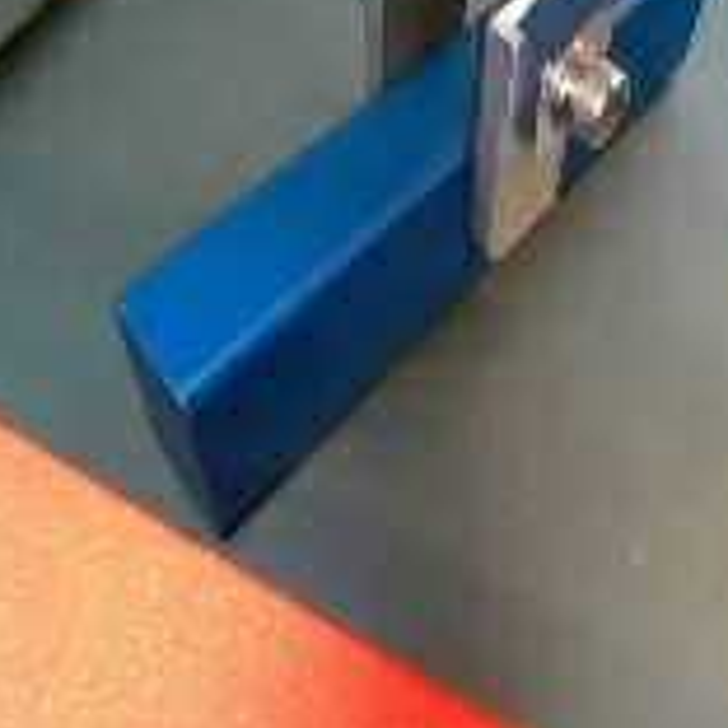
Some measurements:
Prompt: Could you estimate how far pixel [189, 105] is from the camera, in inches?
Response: 7.4 inches

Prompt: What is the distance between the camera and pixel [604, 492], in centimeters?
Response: 13.7 centimeters

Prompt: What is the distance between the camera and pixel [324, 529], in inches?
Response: 5.4 inches

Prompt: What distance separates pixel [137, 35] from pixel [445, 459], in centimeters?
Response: 12.7 centimeters

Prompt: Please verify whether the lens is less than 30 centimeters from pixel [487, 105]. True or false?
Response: True

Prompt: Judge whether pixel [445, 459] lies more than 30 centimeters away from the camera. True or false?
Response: False

